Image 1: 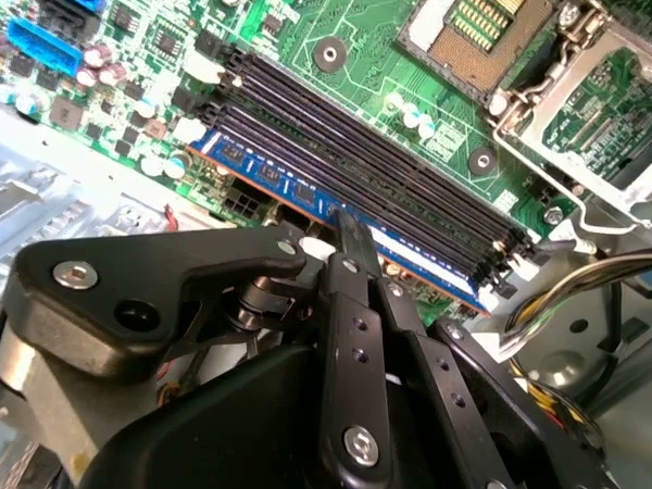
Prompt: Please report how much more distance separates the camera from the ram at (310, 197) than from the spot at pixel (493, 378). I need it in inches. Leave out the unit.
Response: 2.5

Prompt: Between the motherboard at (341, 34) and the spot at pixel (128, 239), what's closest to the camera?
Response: spot at pixel (128, 239)

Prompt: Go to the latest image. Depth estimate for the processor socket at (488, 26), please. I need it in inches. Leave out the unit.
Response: 6.0

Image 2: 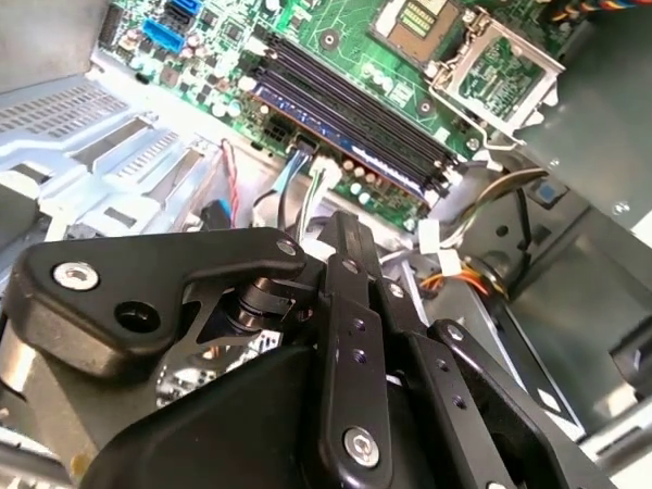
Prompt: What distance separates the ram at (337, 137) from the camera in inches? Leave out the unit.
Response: 10.9

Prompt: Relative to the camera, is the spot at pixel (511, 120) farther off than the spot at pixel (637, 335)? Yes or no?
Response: Yes.

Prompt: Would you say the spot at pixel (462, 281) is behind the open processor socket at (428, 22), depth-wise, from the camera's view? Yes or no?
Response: Yes.

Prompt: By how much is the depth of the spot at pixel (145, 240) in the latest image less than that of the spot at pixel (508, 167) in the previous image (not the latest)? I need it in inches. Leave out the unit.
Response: 3.7

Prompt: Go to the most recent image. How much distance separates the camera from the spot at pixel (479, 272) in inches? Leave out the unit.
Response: 12.4

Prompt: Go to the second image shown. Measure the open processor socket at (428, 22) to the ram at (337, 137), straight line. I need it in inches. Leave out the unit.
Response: 3.4

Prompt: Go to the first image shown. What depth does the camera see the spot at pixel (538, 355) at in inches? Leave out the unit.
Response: 9.5

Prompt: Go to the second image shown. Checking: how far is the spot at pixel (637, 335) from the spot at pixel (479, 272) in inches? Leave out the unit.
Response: 4.7

